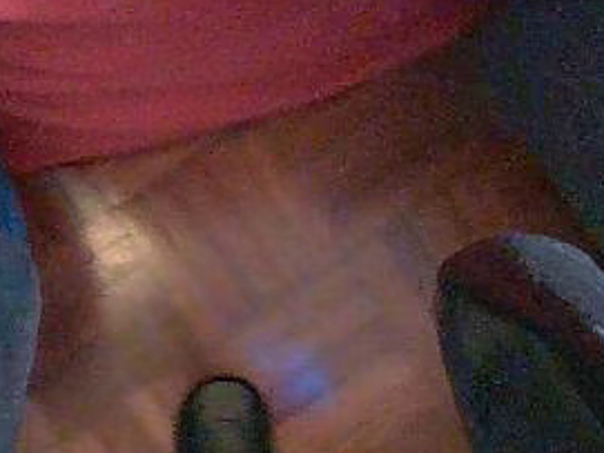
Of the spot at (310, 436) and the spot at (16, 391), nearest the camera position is the spot at (16, 391).
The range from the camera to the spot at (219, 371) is 63.5 cm.
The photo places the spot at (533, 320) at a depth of 8.5 cm.
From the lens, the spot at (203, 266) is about 63.6 cm away.
